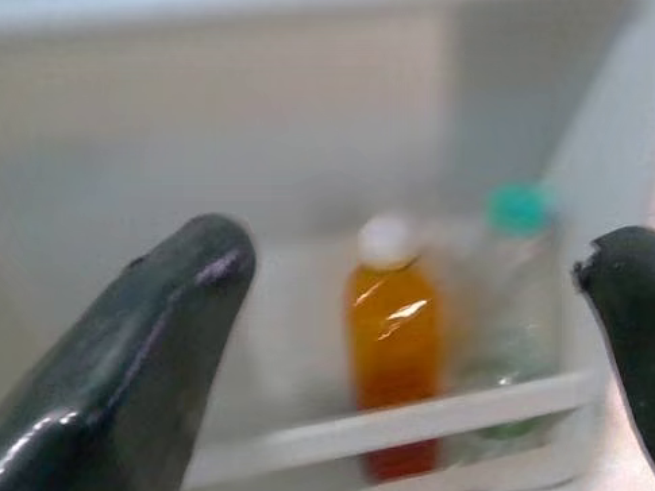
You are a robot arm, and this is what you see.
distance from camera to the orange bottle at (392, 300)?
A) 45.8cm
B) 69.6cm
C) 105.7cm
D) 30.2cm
D
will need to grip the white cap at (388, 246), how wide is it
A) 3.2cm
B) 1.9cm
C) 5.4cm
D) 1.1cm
A
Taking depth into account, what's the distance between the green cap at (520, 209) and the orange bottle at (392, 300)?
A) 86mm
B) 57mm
A
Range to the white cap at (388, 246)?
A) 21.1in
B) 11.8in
B
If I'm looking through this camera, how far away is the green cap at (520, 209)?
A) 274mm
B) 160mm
A
